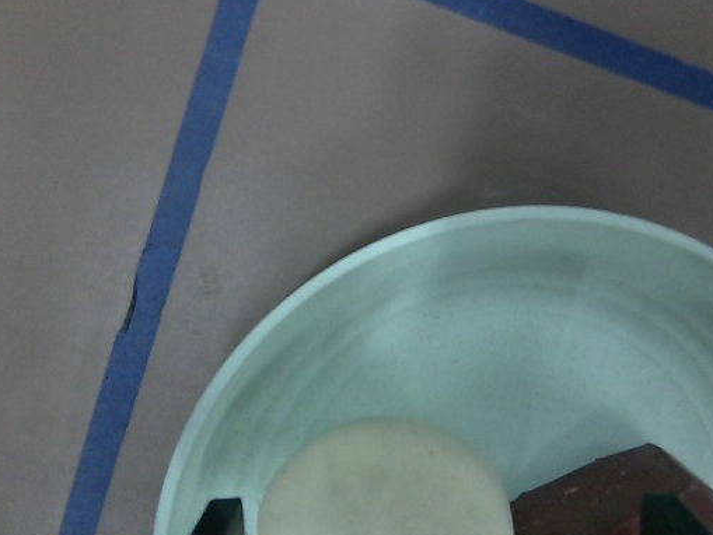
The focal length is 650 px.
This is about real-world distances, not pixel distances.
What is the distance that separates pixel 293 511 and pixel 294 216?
0.078m

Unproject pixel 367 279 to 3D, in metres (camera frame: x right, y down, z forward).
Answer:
(0.003, 0.003, 0.166)

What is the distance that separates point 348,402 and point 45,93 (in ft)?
0.387

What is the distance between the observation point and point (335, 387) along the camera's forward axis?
0.605 feet

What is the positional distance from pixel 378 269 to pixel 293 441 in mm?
58

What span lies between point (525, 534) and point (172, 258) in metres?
0.123

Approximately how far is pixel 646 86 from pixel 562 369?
8.5 cm

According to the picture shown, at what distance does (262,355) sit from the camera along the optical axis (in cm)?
16.5

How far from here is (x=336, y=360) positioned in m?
0.183

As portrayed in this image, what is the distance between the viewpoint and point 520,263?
0.176 metres

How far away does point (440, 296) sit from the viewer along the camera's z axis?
18.0 centimetres

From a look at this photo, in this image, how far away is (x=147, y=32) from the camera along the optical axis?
0.581 feet

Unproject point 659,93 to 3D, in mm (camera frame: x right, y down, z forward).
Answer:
(87, -50, 183)

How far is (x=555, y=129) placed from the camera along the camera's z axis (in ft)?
0.600

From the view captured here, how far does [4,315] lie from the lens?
0.185m

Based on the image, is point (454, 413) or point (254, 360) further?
point (454, 413)

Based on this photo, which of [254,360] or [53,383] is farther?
[53,383]

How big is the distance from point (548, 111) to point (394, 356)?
0.083 meters

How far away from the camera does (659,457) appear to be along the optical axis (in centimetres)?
17.8

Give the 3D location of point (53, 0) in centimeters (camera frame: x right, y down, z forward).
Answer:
(-8.0, -7.0, 17.6)
